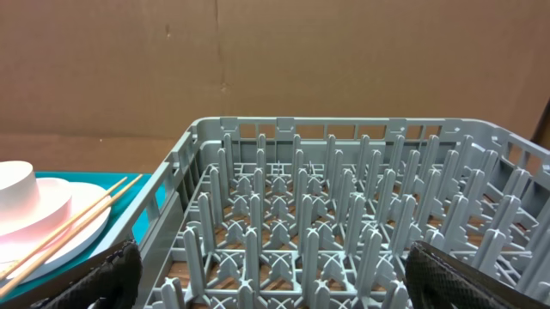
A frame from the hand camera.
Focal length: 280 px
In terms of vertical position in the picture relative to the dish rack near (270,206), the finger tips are further down.
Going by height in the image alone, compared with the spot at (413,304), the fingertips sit higher.
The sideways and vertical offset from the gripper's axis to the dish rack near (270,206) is 0.5 centimeters to the left and 15.9 centimeters down.
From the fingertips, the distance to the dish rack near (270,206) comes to 29.9 centimeters.
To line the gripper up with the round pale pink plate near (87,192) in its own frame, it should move 26.7 centimeters to the left and 14.5 centimeters down.
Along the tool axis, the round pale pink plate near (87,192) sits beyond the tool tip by 26.3 centimeters.
